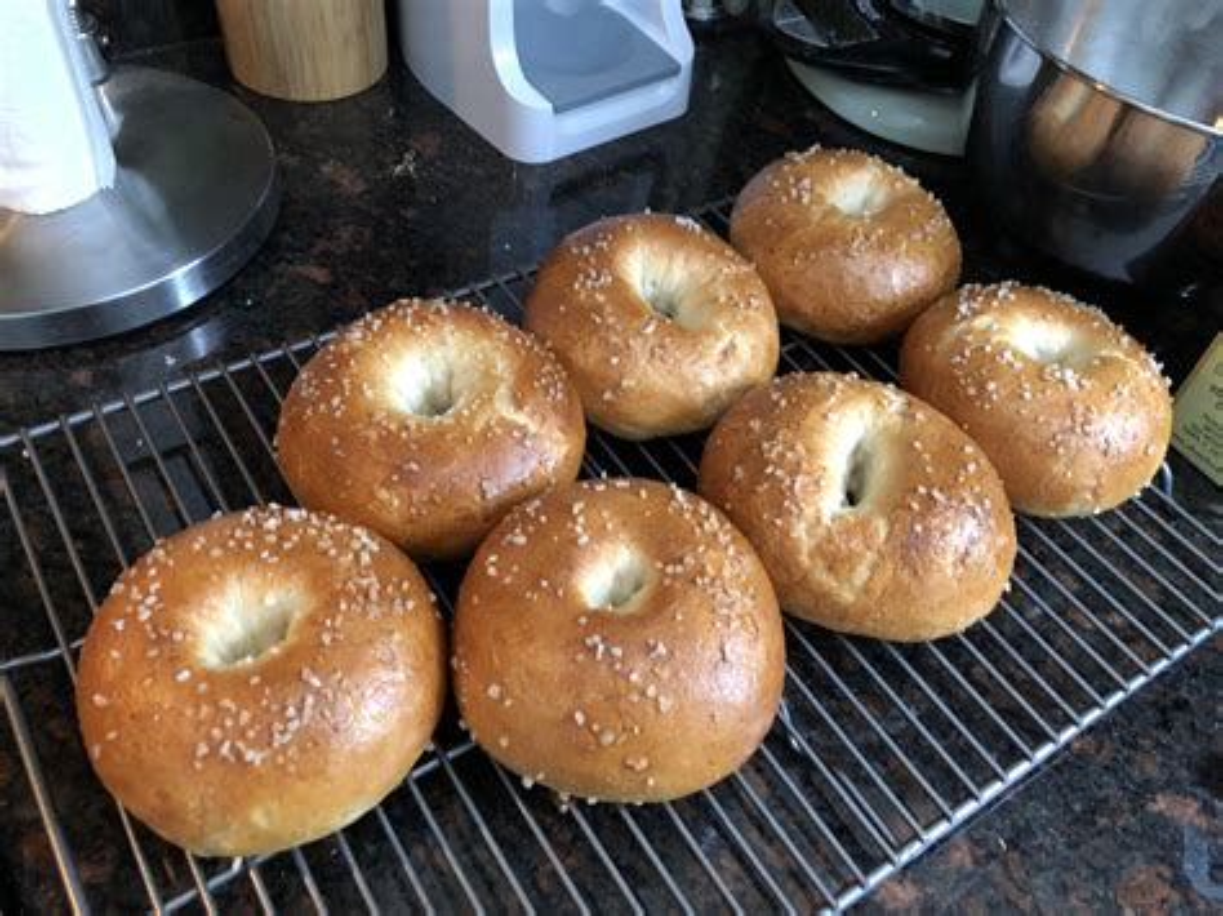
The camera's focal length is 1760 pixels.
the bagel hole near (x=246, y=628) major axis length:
31 millimeters
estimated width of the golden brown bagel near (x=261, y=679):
100 millimeters
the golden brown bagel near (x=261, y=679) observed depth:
459 millimeters
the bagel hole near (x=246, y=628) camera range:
487 millimeters
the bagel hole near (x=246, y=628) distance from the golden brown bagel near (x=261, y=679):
32 millimeters
